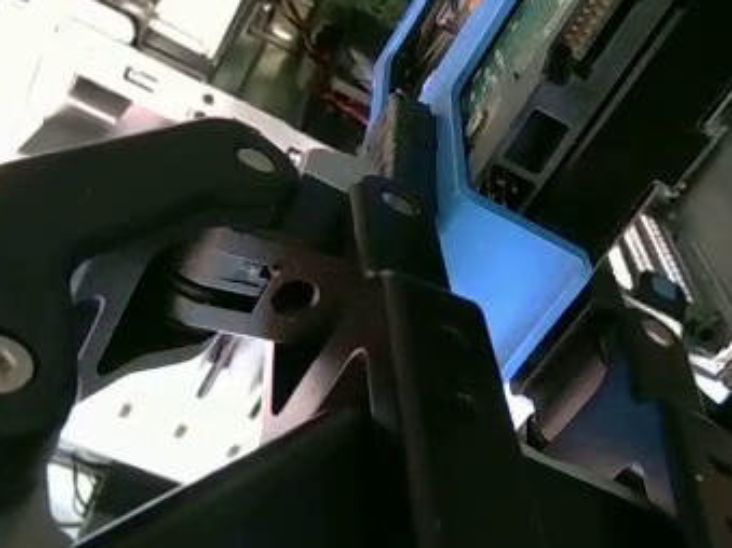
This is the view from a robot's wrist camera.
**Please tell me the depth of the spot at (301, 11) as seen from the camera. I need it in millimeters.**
397 millimeters

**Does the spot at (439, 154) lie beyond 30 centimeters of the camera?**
nope

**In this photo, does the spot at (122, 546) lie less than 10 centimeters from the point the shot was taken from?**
yep

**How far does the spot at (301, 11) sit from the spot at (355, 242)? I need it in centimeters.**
31.3 centimeters

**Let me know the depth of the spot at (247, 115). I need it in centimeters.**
29.5 centimeters

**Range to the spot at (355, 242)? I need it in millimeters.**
109 millimeters

